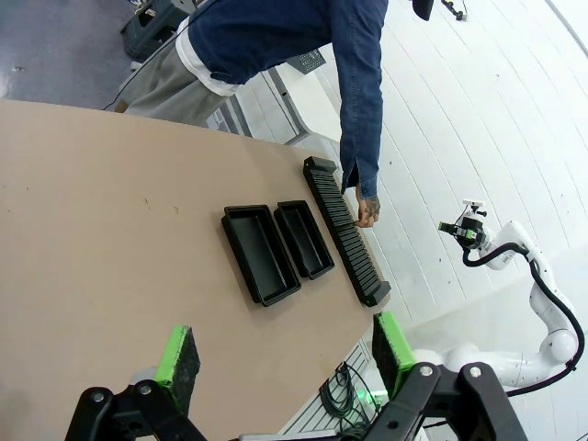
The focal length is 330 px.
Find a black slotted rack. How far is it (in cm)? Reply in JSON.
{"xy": [370, 288], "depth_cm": 95.8}
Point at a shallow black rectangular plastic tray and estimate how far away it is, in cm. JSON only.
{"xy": [266, 266], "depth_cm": 64.6}
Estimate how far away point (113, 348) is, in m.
0.332
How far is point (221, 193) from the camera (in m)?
0.628
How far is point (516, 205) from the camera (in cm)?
160.6
